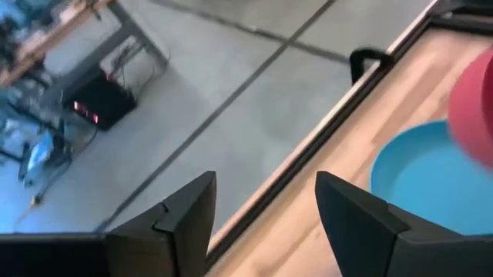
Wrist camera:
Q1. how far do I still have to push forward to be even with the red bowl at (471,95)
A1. 14.2 cm

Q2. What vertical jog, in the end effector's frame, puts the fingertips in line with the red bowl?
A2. 1.6 cm up

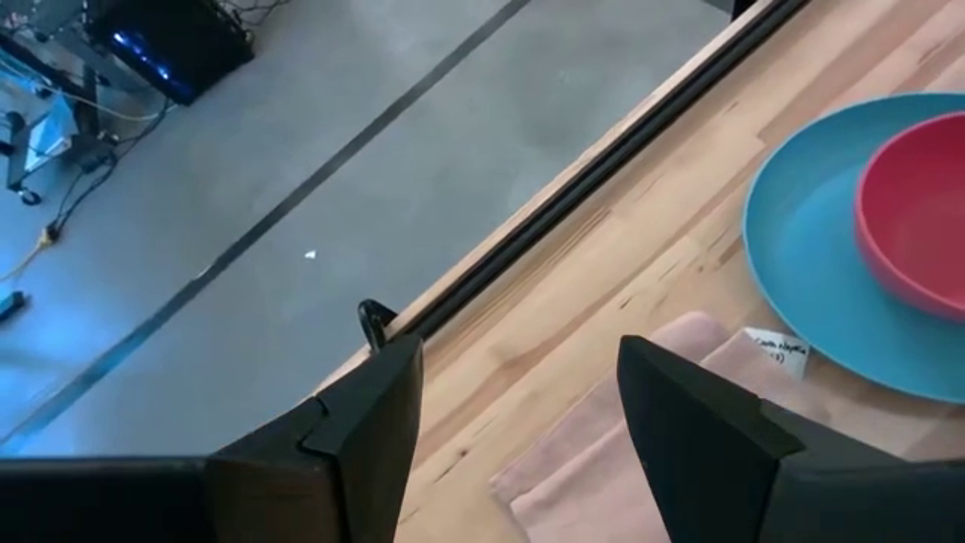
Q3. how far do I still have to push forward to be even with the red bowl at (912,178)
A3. 27.0 cm

